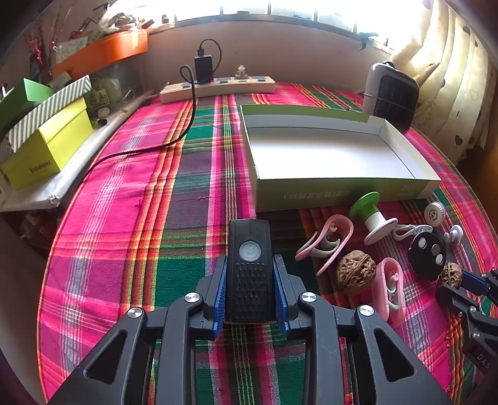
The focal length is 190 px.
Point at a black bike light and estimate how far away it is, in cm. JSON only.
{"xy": [251, 268], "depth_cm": 10.3}
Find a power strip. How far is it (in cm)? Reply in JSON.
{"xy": [218, 87], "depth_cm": 34.0}
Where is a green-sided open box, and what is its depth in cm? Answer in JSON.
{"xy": [327, 156], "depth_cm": 20.5}
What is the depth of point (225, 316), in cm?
9.3
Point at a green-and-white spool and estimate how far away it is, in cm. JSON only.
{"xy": [372, 213], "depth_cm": 12.6}
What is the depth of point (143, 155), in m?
0.210
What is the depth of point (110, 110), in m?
0.346
